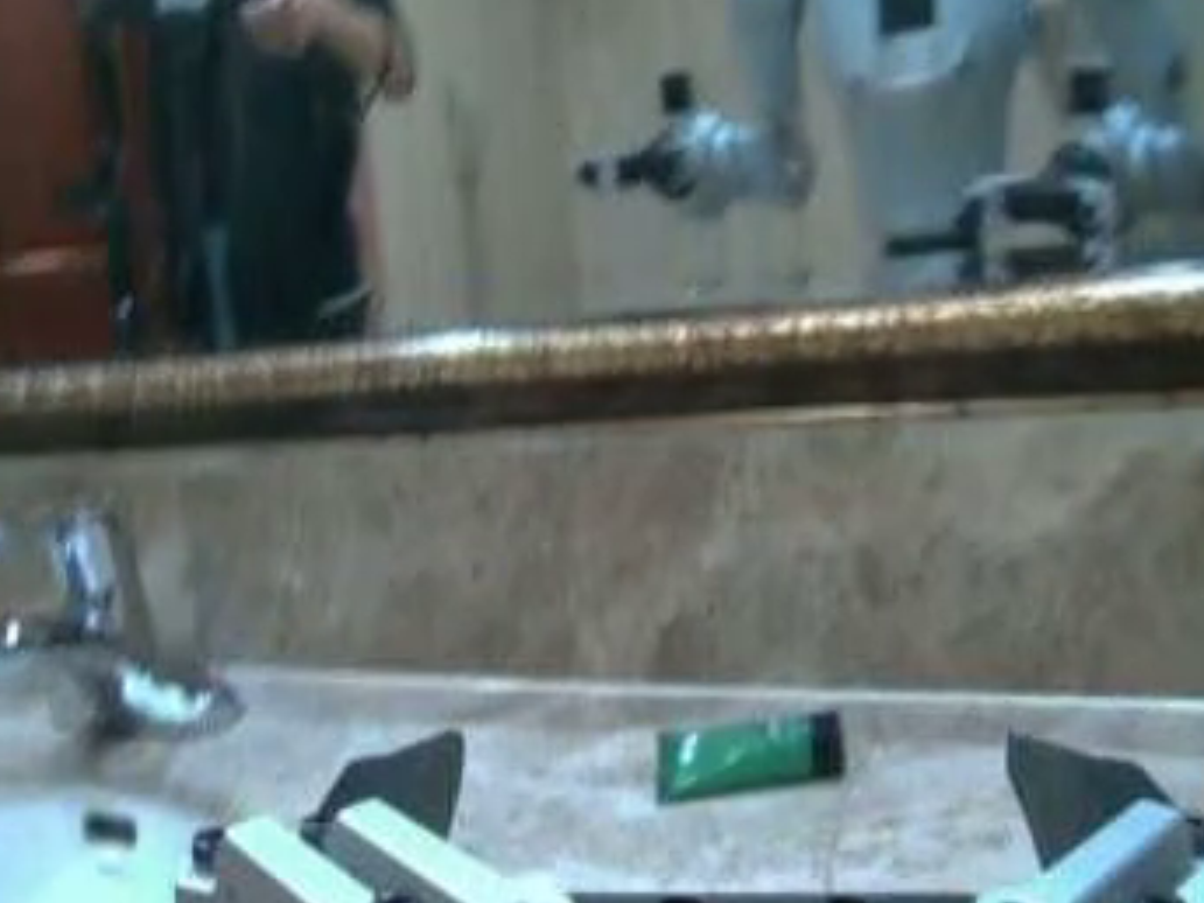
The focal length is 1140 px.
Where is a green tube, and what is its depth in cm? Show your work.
Pixel: (764, 750)
Endpoints: (659, 769), (842, 744)
Span in the image = √((842 - 659)² + (769 - 744)²) = 185 px
Real span ≈ 9.9 cm
Distance from the camera = focal length × real span / span in the image = 1140 × 9.9 / 185 = 61.0 cm
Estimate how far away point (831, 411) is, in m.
0.662
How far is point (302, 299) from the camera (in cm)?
172.3
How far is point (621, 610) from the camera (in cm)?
72.2
